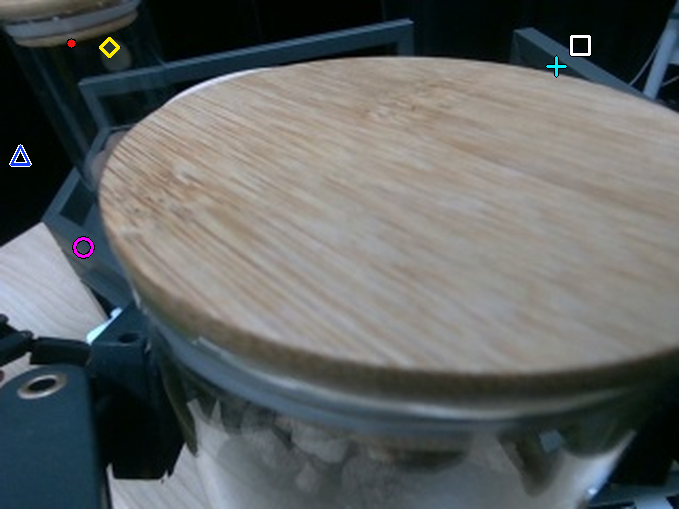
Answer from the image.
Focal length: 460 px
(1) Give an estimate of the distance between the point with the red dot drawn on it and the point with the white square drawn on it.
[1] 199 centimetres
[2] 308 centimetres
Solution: [1] 199 centimetres
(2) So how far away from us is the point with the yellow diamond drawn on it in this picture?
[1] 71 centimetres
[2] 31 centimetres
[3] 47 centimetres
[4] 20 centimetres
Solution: [4] 20 centimetres
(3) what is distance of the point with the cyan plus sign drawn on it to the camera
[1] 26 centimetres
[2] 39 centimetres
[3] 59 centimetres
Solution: [1] 26 centimetres
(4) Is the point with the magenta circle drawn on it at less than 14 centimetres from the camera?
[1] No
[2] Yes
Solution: [1] No
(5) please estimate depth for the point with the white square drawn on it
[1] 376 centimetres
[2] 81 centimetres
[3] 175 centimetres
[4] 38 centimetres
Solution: [3] 175 centimetres
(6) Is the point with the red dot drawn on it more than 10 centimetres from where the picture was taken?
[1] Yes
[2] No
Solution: [1] Yes
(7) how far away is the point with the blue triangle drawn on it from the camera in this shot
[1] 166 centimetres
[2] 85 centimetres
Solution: [2] 85 centimetres
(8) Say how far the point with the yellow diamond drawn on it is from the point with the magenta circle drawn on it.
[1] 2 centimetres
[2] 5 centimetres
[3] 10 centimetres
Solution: [3] 10 centimetres
